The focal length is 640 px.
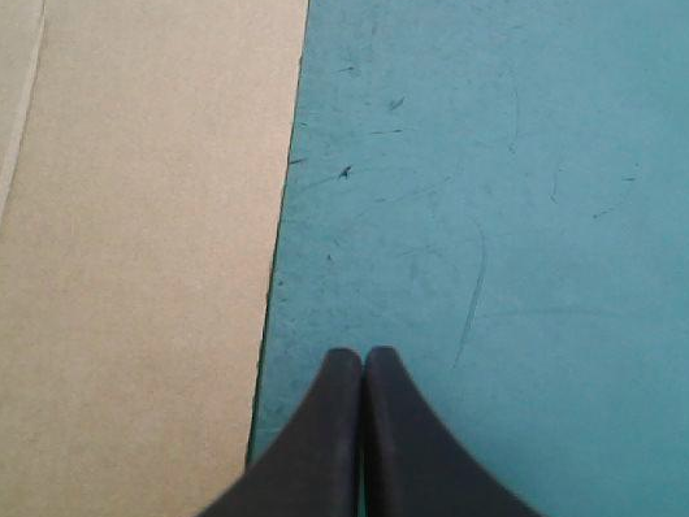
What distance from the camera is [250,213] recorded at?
0.746 ft

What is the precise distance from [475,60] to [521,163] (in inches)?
1.72

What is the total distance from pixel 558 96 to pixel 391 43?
6.5 centimetres

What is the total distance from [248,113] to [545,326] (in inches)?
5.08

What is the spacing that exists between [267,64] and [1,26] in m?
0.10

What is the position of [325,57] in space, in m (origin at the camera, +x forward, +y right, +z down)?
(0.240, -0.007, -0.076)

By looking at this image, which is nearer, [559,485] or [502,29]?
[559,485]

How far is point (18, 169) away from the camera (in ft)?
0.76

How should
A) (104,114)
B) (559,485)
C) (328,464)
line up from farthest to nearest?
1. (104,114)
2. (559,485)
3. (328,464)

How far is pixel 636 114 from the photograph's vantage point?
0.762ft

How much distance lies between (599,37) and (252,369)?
17.6 cm

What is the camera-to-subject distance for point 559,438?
8.21 inches

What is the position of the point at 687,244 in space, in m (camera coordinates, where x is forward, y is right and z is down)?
(0.222, 0.118, -0.005)

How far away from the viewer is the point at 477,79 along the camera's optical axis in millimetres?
237

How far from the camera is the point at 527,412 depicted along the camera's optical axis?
0.691ft

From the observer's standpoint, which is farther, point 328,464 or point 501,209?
point 501,209

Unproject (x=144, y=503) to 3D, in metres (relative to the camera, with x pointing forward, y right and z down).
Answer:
(0.208, -0.063, 0.077)

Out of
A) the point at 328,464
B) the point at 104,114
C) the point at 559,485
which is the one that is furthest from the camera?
the point at 104,114

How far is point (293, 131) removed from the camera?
23.4 cm

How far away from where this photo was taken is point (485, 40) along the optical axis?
24.0cm

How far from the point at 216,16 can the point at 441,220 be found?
0.383ft

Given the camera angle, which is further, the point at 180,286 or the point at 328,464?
the point at 180,286

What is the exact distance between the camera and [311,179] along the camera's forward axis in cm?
23.0
